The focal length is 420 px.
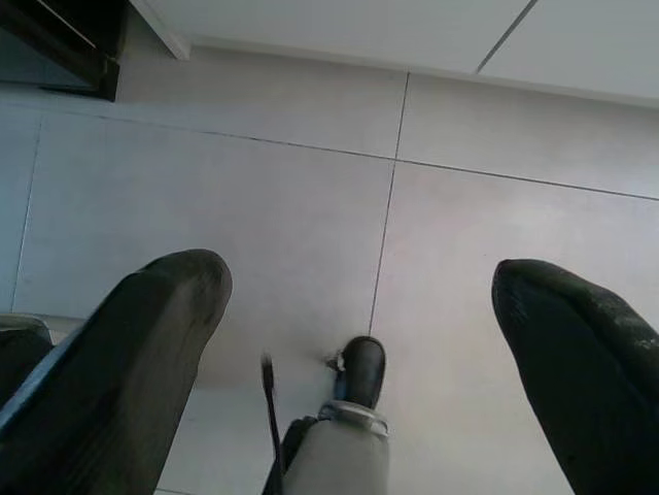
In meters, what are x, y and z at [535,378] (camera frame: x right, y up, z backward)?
(0.042, -0.028, -0.084)

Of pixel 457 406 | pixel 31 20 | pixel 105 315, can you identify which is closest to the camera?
pixel 105 315

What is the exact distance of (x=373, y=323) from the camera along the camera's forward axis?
2.160 ft

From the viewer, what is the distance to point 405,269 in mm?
661

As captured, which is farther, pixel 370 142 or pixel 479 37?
pixel 370 142

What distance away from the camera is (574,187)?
662 mm

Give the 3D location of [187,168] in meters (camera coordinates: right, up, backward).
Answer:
(-0.228, 0.119, -0.668)

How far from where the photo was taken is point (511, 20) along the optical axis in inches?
18.16

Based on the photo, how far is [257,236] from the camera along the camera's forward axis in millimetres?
661

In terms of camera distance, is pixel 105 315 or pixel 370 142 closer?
pixel 105 315

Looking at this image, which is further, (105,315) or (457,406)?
(457,406)

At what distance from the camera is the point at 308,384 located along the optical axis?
66.4cm

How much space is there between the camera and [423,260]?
66.1 cm

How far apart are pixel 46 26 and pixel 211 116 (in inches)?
9.07

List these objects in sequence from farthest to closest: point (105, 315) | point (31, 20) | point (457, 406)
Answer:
point (457, 406) > point (31, 20) > point (105, 315)

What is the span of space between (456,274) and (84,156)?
62.7 cm

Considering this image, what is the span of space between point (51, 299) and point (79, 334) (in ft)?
2.458

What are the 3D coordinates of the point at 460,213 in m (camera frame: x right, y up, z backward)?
(0.207, 0.045, -0.658)

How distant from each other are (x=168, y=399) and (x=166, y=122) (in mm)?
678

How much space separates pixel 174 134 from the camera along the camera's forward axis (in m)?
0.669

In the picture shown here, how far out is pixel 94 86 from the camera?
0.664 metres

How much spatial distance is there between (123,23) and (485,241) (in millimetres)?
674

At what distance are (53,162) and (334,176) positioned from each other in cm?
45.7
